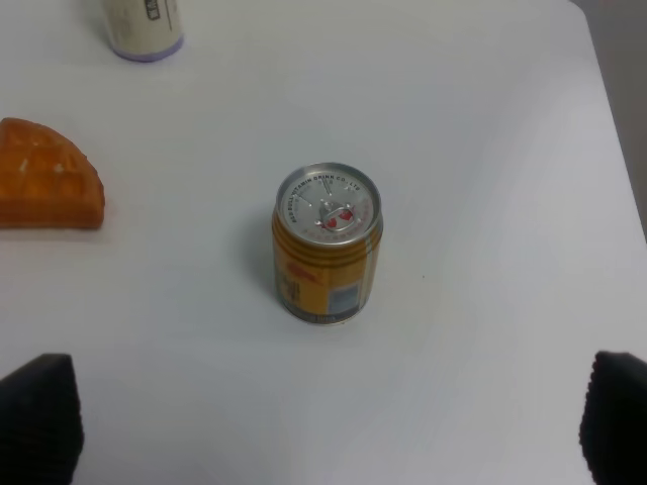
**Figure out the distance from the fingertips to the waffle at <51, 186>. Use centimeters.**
34.8

